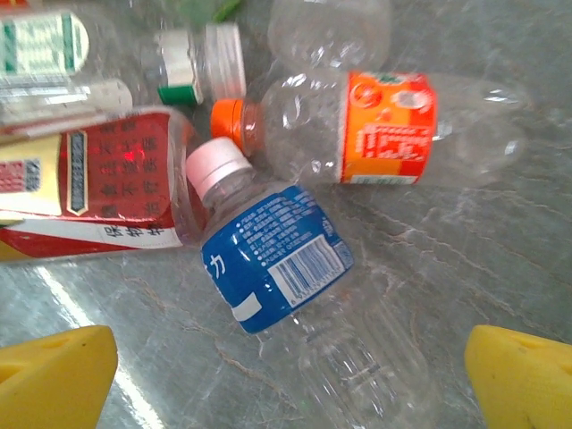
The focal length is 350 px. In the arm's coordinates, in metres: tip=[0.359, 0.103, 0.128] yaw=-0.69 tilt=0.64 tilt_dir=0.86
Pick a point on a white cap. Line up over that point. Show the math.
White cap: at (217, 158)
Spot straight below the gripper: (288, 321)
Offset right in the picture ≈ -0.034 m
Offset up in the picture ≈ 0.074 m
Picture right, in the arm's axes = (cos(yaw), sin(yaw)) = (cos(-0.69), sin(-0.69)) = (0.771, -0.637)
Picture up, in the arm's axes = (-sin(yaw), cos(yaw)) = (0.637, 0.771)
Move = offset right × picture right + offset up × picture up = -0.034 × (0.771, -0.637) + 0.074 × (0.637, 0.771) = (0.021, 0.079) m
Target = tip + move = (0.359, 0.103) + (0.021, 0.079) = (0.380, 0.182) m
Distance to move = √(0.021² + 0.079²) = 0.082 m
Lined up to begin with (within 0.02 m)? 0.082 ≥ 0.02, so no
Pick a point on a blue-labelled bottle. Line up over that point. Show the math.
Blue-labelled bottle: at (277, 259)
Spot straight below the gripper: (288, 321)
Offset right in the picture ≈ -0.005 m
Offset up in the picture ≈ 0.025 m
Picture right, in the arm's axes = (cos(yaw), sin(yaw)) = (cos(-0.69), sin(-0.69)) = (0.771, -0.637)
Picture up, in the arm's axes = (-sin(yaw), cos(yaw)) = (0.637, 0.771)
Move = offset right × picture right + offset up × picture up = -0.005 × (0.771, -0.637) + 0.025 × (0.637, 0.771) = (0.012, 0.022) m
Target = tip + move = (0.359, 0.103) + (0.012, 0.022) = (0.371, 0.125) m
Distance to move = √(0.012² + 0.022²) = 0.025 m
Lined up to begin with (within 0.02 m)? 0.025 ≥ 0.02, so no
